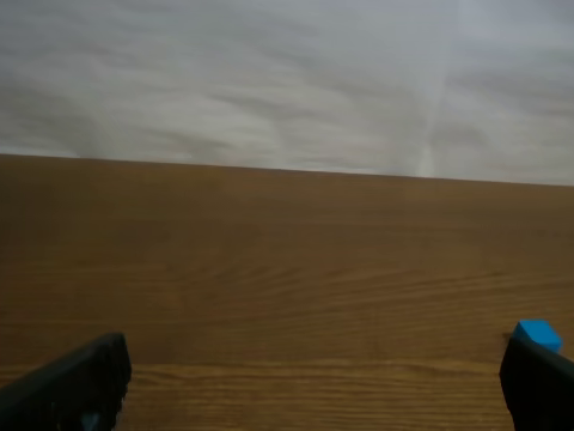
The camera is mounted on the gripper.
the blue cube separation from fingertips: 30.9 cm
